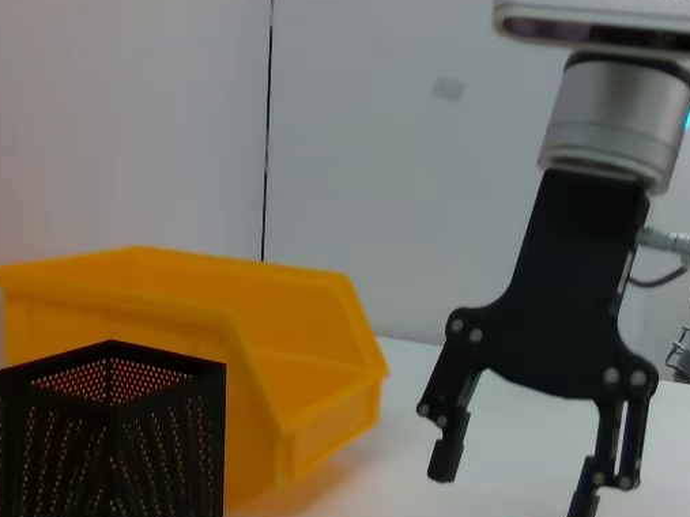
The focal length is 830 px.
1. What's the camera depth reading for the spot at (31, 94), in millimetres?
582
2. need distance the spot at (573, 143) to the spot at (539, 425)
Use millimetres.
370
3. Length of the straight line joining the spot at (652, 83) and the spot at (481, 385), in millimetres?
462
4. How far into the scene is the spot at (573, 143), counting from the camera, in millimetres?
315
